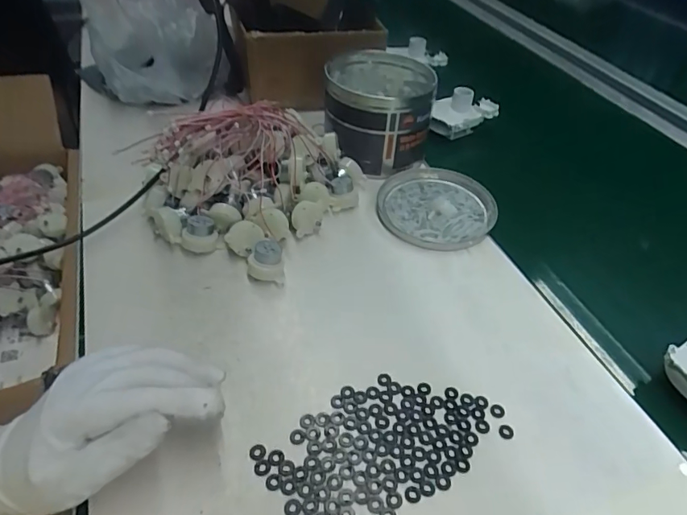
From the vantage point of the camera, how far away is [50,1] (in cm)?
124.8

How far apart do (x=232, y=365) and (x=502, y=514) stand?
21.6cm

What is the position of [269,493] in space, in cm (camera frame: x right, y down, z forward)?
(-4.7, 15.1, 30.0)

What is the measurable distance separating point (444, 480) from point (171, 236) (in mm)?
321

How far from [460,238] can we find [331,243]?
0.134m

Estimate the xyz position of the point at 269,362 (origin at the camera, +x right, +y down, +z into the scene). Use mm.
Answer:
(-58, 83, 372)

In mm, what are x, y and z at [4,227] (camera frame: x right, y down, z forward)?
(-400, -36, 583)

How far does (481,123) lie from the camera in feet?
2.017

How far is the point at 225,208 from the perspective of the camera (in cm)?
45.0

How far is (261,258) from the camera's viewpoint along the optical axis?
0.414 metres

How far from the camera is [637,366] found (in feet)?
1.267

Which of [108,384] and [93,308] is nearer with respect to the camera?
[108,384]

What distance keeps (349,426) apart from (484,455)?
9.7 cm

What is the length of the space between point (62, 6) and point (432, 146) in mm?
1146

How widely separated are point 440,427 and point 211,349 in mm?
183

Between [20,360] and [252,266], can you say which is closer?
[252,266]

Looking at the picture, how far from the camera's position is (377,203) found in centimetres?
50.0

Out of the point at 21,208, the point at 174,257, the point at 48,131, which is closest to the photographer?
the point at 174,257

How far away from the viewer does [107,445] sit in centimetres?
26.2

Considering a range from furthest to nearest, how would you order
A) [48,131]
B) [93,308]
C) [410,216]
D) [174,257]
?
[48,131]
[410,216]
[174,257]
[93,308]

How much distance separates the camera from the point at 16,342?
0.545m

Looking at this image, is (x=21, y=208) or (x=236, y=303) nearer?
(x=236, y=303)

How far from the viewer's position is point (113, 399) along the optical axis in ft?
0.904
